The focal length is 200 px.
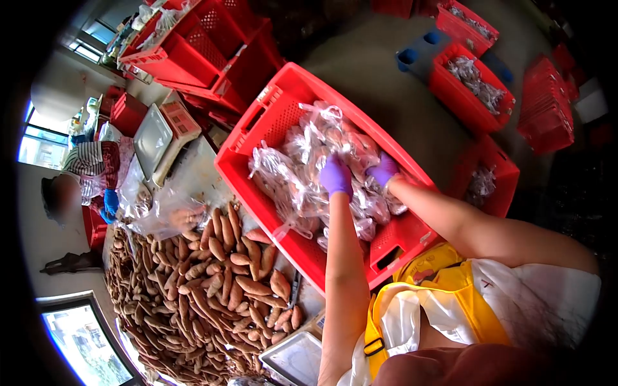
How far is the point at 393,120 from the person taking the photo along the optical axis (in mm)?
1509

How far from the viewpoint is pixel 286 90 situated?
0.552 metres

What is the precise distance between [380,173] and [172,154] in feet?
2.539

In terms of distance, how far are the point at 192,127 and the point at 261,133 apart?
0.345 m

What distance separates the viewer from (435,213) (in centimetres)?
36.4

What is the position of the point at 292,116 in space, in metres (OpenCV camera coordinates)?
(-0.100, -0.282, 0.682)

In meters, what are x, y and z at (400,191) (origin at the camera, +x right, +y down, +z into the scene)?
(0.202, -0.004, 0.465)

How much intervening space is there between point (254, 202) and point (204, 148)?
1.150ft

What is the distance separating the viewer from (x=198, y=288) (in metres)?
0.538

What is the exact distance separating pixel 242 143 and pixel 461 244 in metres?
0.644

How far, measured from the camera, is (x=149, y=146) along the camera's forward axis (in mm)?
646

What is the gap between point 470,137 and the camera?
1.174 m

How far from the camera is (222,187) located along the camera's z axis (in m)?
0.660

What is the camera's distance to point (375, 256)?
0.534 m

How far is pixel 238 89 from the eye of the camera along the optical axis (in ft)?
3.225

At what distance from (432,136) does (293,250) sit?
1.351 m

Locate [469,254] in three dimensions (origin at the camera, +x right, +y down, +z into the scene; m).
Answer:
(0.233, 0.096, 0.233)
